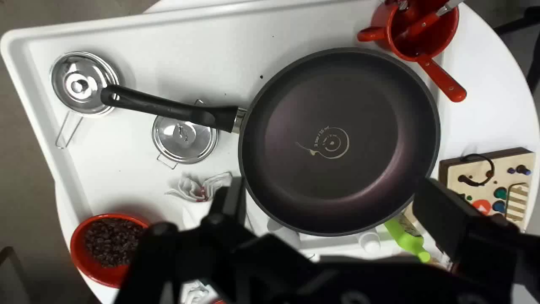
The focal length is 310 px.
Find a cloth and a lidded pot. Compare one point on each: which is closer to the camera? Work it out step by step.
Cloth: at (198, 190), depth ≈ 56.5 cm
Lidded pot: at (184, 137), depth ≈ 50.4 cm
Comparison: 50.4 < 56.5
Closer to the camera: lidded pot
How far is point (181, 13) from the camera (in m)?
0.446
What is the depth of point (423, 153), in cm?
50.2
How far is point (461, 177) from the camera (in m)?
0.545
